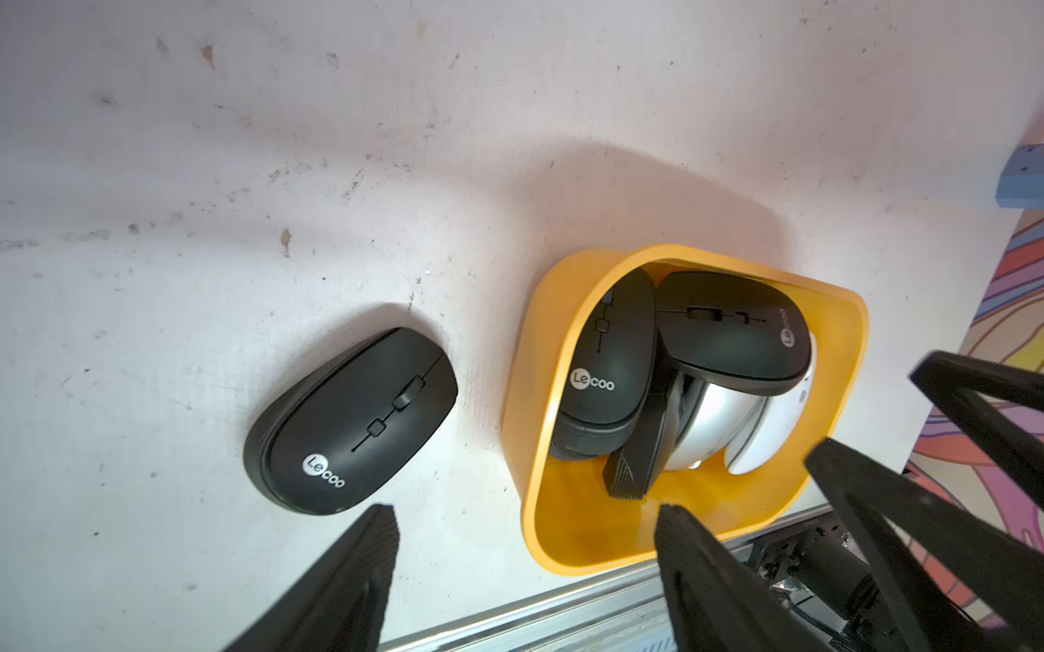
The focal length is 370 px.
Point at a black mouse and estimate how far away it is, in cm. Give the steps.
Location: (339, 433)
Edge pixels: (313, 372), (393, 475)
Size in the image = √((393 − 313)² + (475 − 372)²) = 130 px
True size ≈ 5.9 cm
Depth = focal length × true size ÷ size in the image = 370 × 5.9 ÷ 130 = 16.8 cm
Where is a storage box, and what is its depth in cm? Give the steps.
Location: (589, 533)
Edge pixels: (637, 561), (714, 253)
Size in the image = √((714 − 637)² + (561 − 253)²) = 317 px
True size ≈ 16.4 cm
Depth = focal length × true size ÷ size in the image = 370 × 16.4 ÷ 317 = 19.1 cm
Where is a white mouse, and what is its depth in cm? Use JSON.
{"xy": [748, 451], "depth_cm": 25.4}
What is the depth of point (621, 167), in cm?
20.6
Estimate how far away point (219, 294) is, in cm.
14.9
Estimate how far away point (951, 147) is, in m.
0.342
